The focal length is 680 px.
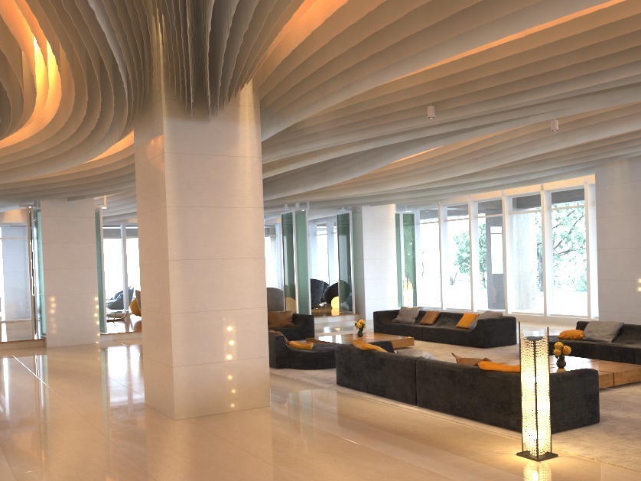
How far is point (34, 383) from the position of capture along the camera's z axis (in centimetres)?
1084

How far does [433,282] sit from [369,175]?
700cm

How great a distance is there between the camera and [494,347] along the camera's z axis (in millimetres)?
13241

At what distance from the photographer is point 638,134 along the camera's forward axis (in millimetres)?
11287

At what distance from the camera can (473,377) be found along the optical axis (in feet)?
23.7

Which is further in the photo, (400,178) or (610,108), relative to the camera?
(400,178)

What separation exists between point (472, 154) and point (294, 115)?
560 cm

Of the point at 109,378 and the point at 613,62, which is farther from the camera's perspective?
the point at 109,378

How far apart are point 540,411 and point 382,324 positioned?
1014cm

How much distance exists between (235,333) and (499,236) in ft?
42.4

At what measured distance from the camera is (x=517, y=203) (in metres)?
19.0

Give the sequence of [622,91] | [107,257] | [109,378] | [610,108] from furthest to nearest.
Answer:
[107,257], [109,378], [610,108], [622,91]

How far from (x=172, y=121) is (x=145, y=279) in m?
2.08

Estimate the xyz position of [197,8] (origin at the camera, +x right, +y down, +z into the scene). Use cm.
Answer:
(-103, -194, 580)

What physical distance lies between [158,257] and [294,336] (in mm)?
7729

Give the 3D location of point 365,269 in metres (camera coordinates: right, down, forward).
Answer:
(1.37, 0.90, 20.83)

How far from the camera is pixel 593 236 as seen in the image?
16753 millimetres

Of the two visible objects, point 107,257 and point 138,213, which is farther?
point 107,257

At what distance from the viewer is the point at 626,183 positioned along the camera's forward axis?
13.1 m

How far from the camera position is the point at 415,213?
22.5 m

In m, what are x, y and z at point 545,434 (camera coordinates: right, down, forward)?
(1.98, 1.70, 5.87)

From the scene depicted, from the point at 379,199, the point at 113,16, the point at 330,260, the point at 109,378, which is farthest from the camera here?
the point at 330,260

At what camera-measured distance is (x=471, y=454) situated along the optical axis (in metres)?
6.04
